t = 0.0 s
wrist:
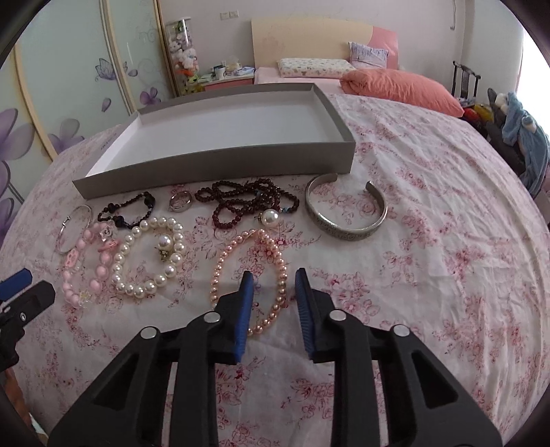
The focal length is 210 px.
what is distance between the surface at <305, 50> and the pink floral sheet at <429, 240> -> About 213.1 centimetres.
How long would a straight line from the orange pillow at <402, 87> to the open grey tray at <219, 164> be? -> About 114.2 centimetres.
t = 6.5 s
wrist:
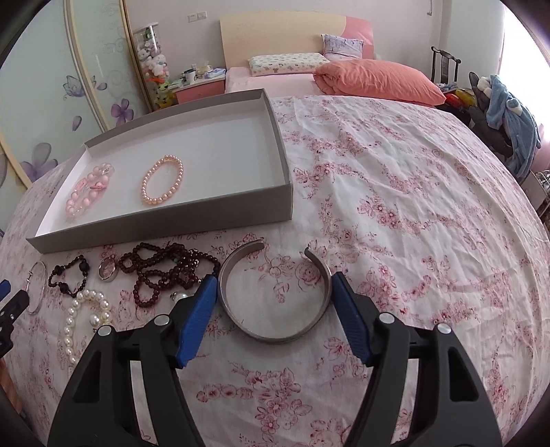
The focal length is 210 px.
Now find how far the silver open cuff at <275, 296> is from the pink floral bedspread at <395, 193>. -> About 13.3 centimetres.
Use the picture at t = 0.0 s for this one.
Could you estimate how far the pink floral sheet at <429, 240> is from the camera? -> About 13.4 centimetres.
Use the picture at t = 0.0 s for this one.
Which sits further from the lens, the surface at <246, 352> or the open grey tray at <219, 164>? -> The open grey tray at <219, 164>.
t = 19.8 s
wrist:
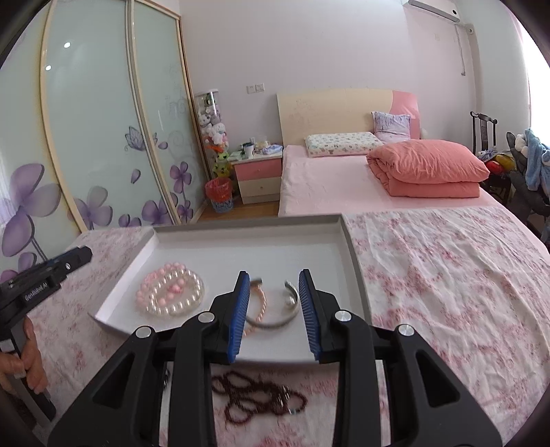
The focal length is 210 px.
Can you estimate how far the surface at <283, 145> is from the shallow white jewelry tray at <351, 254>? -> About 192.1 centimetres.
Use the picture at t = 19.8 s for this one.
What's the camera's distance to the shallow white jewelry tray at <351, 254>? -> About 23.4 centimetres.
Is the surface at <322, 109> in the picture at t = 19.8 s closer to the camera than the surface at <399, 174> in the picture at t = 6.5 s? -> No.
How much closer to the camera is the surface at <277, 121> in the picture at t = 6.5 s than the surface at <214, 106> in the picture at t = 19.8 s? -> 154.9 centimetres.
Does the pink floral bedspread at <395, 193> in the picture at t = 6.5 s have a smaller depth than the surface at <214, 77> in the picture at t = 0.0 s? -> Yes.
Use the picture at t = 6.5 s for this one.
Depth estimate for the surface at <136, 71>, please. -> About 131.0 centimetres.
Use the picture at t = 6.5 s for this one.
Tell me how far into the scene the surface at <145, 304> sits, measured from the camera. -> About 11.5 centimetres.
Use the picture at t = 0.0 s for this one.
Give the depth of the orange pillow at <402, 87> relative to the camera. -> About 78.4 centimetres.
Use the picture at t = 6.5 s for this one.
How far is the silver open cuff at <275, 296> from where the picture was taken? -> About 12.0 centimetres.
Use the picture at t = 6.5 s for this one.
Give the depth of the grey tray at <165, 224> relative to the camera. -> About 13.4 centimetres.
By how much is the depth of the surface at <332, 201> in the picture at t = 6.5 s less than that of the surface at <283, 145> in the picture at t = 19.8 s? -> 182.0 centimetres.
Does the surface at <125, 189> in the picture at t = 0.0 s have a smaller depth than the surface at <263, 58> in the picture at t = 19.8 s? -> Yes.
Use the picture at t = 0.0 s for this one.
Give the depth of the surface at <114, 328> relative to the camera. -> About 10.5 centimetres.
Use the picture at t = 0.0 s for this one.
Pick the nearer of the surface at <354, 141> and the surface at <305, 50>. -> The surface at <354, 141>.
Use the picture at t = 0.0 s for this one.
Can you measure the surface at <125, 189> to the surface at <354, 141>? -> About 23.4 centimetres.
